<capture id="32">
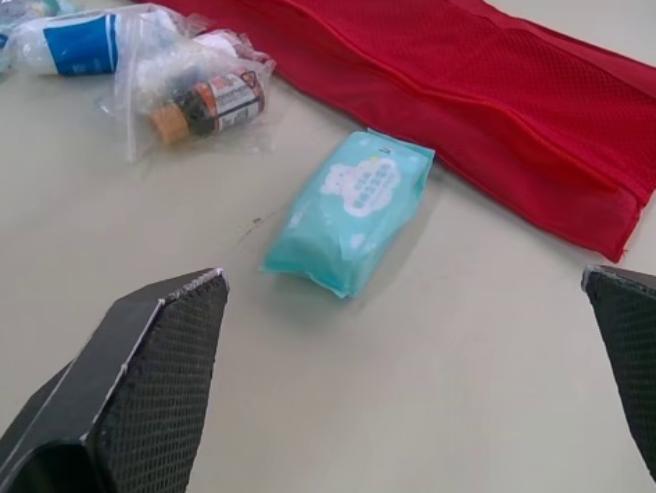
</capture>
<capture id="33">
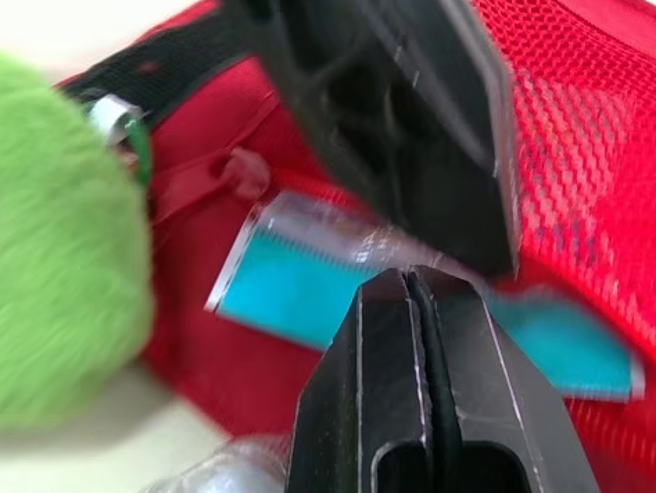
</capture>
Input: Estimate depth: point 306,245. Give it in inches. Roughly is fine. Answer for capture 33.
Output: about 5 inches
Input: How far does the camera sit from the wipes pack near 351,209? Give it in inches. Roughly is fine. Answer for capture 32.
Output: about 10 inches
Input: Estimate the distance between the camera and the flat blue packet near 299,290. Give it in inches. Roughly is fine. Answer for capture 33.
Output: about 5 inches
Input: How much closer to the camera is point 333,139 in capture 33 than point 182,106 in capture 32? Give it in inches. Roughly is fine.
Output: 9 inches
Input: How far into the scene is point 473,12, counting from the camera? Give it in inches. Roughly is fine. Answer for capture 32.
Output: about 16 inches
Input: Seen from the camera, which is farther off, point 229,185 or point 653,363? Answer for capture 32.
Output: point 229,185
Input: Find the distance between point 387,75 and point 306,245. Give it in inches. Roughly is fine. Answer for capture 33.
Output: about 2 inches
